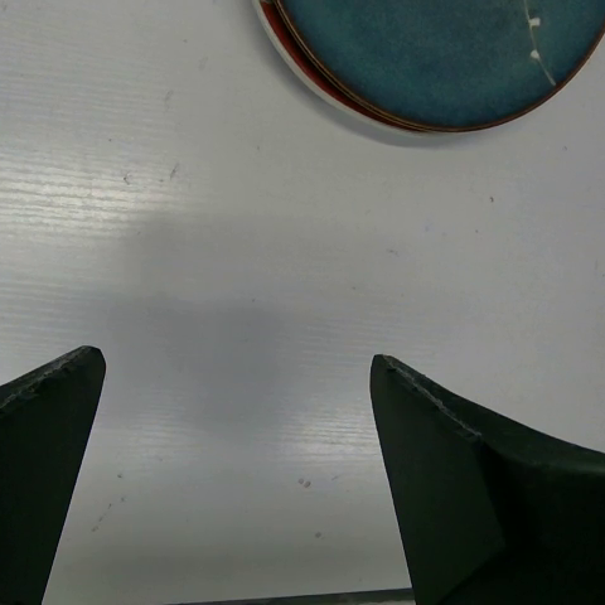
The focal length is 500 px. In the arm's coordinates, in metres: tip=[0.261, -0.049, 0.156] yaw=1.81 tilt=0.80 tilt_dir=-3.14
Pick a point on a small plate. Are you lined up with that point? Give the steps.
Small plate: at (445, 66)
Spot straight below the gripper: (186, 309)
Error right in the picture: about 0.140 m
Error up in the picture: about 0.136 m
Picture right, in the arm's axes = (cos(yaw), sin(yaw)) = (cos(1.81), sin(1.81)) = (-0.237, 0.972)
Picture up, in the arm's axes = (-sin(yaw), cos(yaw)) = (-0.972, -0.237)
Move = error right * picture right + error up * picture up = 0.140 * (-0.237, 0.972) + 0.136 * (-0.972, -0.237) = (-0.165, 0.104) m
Target = tip + move = (0.261, -0.049) + (-0.165, 0.104) = (0.096, 0.055) m
Distance to move = sqrt((-0.165)^2 + 0.104^2) = 0.195 m
Lined up (within 0.02 m)? 0.195 >= 0.02, so no
